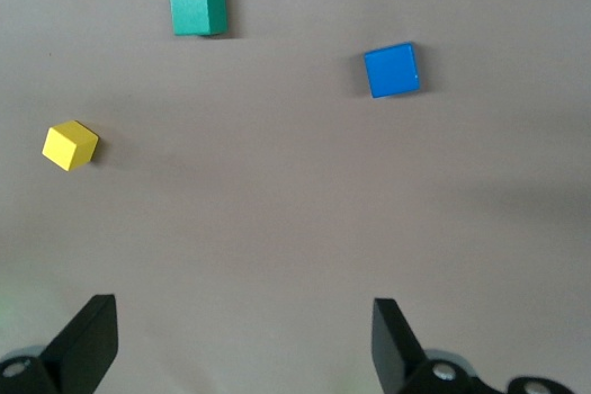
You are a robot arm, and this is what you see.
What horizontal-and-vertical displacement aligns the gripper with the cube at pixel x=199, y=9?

left 3.0 inches, then up 7.1 inches

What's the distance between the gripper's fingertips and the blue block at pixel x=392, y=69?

13.9 inches

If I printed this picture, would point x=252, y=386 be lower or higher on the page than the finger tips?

lower

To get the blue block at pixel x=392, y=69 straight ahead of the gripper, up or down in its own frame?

up

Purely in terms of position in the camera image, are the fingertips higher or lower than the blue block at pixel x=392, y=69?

lower

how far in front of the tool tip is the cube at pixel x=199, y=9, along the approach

14.0 inches

